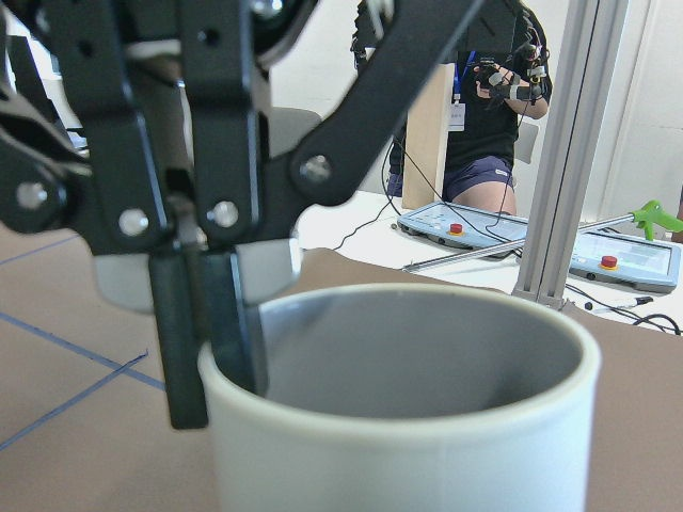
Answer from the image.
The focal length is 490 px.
Input: what is distance of the spot at pixel (57, 132) to the camera
I need it in centimetres. A rough figure will do.
Output: 12cm.
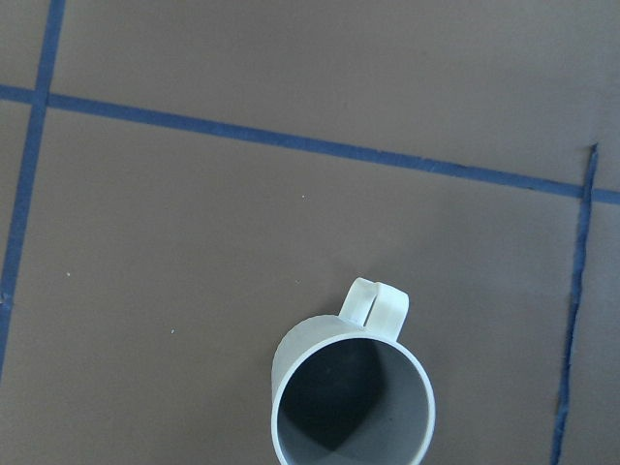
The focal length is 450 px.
Input: what is distance of the spot at pixel (447, 378) to the camera
I need it in centimetres. A rough figure will do.
Output: 33cm.
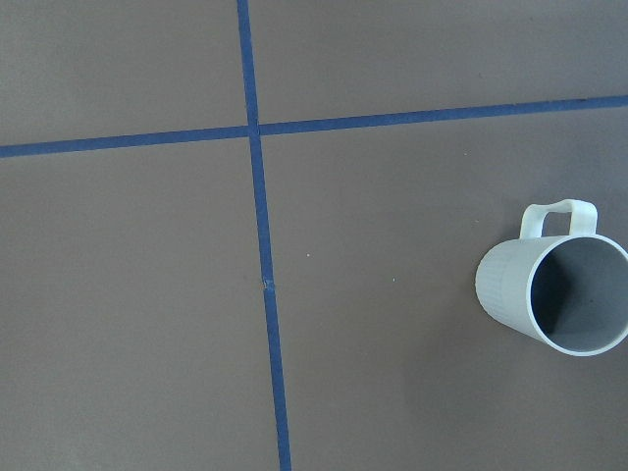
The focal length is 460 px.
Input: what is distance of the spot at pixel (379, 280) to the camera
I need it in centimetres. A rough figure will do.
Output: 40cm.
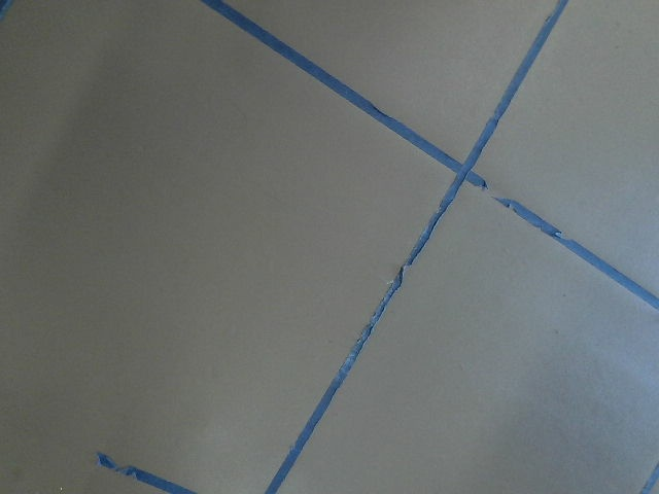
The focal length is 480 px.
Input: what is distance of the spot at pixel (263, 238) to the camera
I need it in centimetres. A rough figure will do.
Output: 43cm.
